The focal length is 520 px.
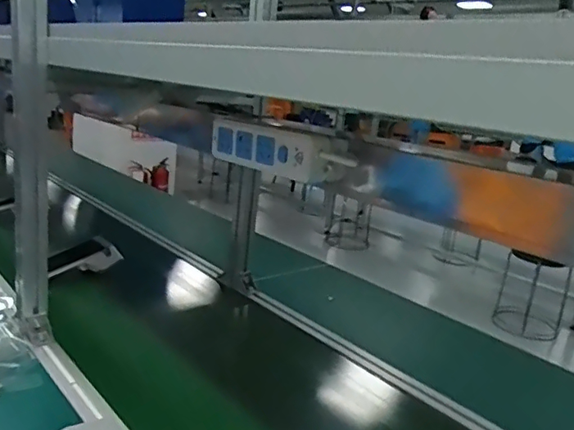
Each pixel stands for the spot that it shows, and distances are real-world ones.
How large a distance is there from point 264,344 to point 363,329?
29.4cm

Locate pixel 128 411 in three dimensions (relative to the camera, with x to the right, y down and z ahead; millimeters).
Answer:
(-433, 540, 1414)

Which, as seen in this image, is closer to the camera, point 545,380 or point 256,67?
point 256,67

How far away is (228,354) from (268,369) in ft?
0.41

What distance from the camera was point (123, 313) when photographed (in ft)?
4.43

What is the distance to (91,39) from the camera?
0.66 metres

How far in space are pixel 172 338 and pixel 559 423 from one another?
1.13m

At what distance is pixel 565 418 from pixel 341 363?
65.3 cm

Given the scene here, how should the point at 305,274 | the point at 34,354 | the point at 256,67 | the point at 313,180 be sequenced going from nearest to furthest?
the point at 313,180 < the point at 34,354 < the point at 256,67 < the point at 305,274

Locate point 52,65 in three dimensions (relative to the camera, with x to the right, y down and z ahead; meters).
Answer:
(-0.354, -0.226, 0.781)

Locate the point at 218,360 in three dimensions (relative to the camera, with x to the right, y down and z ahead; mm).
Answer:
(-198, 418, 1485)

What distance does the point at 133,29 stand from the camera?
0.60 m

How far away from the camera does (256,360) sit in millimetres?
1496

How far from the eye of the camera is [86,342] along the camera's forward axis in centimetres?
132.6

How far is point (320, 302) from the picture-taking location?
1477 millimetres

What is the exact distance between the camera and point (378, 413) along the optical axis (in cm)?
154.5

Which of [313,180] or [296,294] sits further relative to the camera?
[296,294]

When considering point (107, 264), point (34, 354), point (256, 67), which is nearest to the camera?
point (34, 354)

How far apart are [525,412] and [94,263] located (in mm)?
1290

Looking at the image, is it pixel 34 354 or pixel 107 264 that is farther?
pixel 107 264

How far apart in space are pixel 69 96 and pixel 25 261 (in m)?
0.69

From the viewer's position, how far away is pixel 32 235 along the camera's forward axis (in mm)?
1331

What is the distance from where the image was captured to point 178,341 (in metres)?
1.44
